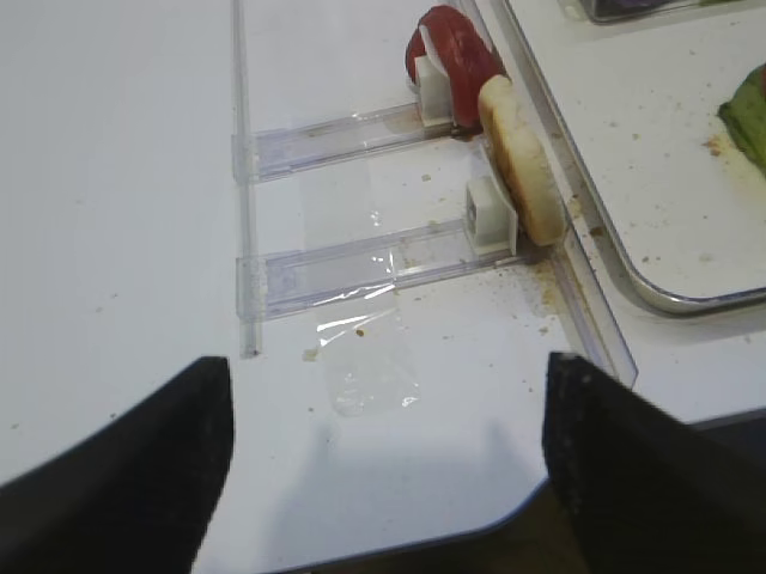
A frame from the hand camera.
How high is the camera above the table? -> 27.5 cm.
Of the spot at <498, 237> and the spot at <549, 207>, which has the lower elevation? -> The spot at <498, 237>.
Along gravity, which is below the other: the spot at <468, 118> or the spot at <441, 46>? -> The spot at <468, 118>.
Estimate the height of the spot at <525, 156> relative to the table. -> 8.3 cm.
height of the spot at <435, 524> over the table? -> 0.0 cm.
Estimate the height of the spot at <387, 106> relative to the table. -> 0.0 cm.
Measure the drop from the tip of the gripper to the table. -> 15.9 cm.
